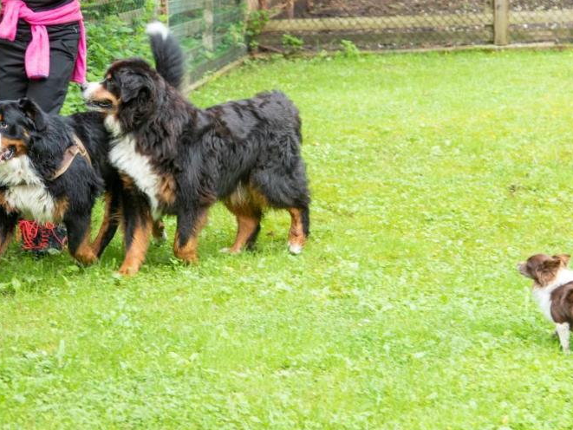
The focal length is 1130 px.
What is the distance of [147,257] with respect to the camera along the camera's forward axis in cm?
652

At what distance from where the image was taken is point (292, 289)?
588cm

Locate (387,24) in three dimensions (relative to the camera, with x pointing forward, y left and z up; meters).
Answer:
(16.41, -1.47, 2.76)

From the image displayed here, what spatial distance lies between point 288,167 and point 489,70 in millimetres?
8096

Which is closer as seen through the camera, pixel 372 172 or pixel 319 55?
pixel 372 172

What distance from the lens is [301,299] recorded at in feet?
18.7

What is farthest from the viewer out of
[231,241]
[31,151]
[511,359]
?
[231,241]

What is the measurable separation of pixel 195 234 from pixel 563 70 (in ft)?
28.8

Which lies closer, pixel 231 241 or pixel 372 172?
pixel 231 241

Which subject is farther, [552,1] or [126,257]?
[552,1]

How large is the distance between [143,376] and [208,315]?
887 millimetres

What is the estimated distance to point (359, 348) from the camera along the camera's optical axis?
497 centimetres

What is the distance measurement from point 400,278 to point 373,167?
9.40 feet

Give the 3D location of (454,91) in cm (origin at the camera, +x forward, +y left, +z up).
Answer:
(1253, -185, 136)

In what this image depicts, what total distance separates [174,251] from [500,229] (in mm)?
2112

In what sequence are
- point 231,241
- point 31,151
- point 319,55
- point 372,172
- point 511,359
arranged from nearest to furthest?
point 511,359
point 31,151
point 231,241
point 372,172
point 319,55

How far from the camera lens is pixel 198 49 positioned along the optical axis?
12928mm

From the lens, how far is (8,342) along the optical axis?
496 centimetres

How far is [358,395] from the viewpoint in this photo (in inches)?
175

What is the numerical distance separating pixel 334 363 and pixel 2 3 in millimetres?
3459

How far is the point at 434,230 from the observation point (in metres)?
7.07

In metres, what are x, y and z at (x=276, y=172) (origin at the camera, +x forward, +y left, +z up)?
(6.54, 0.06, 0.24)

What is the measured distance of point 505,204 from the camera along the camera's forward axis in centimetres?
768
